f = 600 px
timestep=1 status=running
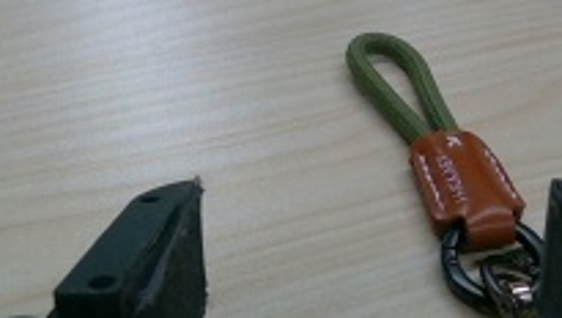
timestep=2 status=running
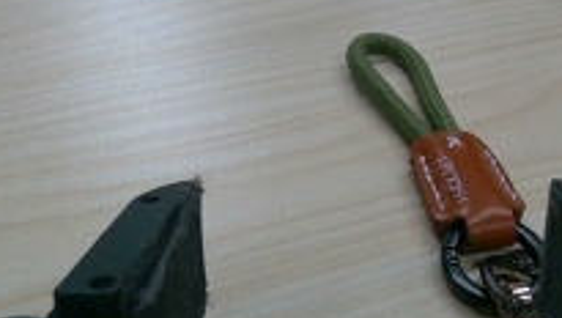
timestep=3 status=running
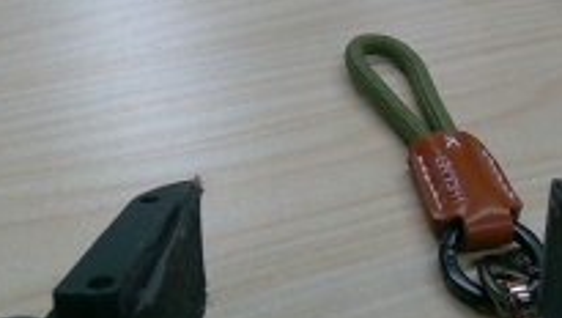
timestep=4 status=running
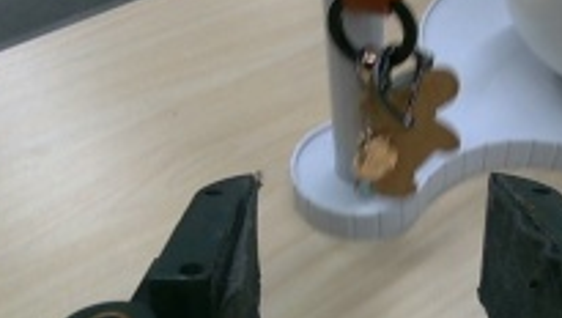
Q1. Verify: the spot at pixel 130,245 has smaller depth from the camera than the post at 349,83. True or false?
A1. false

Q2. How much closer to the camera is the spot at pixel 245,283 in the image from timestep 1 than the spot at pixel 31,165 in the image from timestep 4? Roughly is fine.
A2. 143mm

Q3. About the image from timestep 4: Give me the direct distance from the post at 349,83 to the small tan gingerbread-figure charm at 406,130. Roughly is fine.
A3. roughly 26mm

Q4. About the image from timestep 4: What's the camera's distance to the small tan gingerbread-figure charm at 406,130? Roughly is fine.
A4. roughly 208mm

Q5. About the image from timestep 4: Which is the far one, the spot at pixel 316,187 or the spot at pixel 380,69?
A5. the spot at pixel 316,187

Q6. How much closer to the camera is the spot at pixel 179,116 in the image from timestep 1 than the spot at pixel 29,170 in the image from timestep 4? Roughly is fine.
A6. 87mm

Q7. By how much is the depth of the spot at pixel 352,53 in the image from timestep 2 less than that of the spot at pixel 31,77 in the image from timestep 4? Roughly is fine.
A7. 130mm

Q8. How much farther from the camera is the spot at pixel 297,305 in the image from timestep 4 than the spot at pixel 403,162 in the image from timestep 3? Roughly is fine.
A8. 37mm

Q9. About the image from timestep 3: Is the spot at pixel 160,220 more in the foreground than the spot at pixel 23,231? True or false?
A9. true

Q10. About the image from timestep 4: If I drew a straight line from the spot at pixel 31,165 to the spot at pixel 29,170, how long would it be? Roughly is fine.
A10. roughly 4mm

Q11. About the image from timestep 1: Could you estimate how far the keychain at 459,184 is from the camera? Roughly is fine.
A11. roughly 155mm

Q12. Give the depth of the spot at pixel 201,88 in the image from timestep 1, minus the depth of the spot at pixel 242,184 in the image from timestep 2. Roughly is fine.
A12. 38mm

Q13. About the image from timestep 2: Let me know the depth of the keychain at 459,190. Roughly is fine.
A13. roughly 155mm

